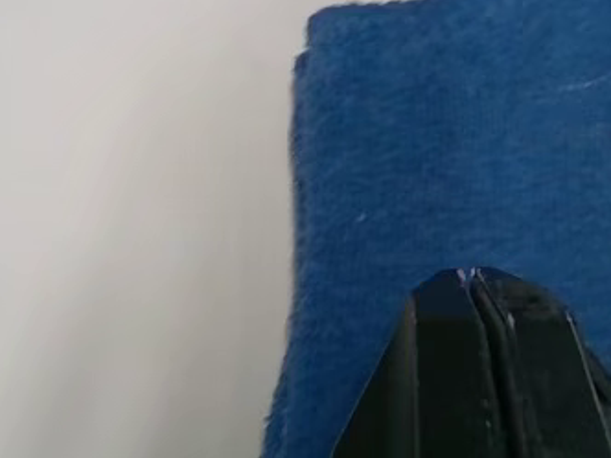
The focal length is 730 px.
(1) Which one's further back, pixel (x=422, y=344) or pixel (x=61, y=308)?
A: pixel (x=61, y=308)
B: pixel (x=422, y=344)
Solution: A
(2) Which one's further back, pixel (x=492, y=341) or pixel (x=164, y=326)?
A: pixel (x=164, y=326)
B: pixel (x=492, y=341)
Solution: A
(3) Which one's further back, pixel (x=556, y=212) or pixel (x=381, y=35)?
A: pixel (x=381, y=35)
B: pixel (x=556, y=212)
Solution: A
(4) What depth does the camera see pixel (x=46, y=394) at?
A: 5 inches
B: 11 inches
Solution: A
(5) Calculate the distance from pixel (x=164, y=326) to pixel (x=422, y=344).
A: 5 inches
B: 3 inches
Solution: B
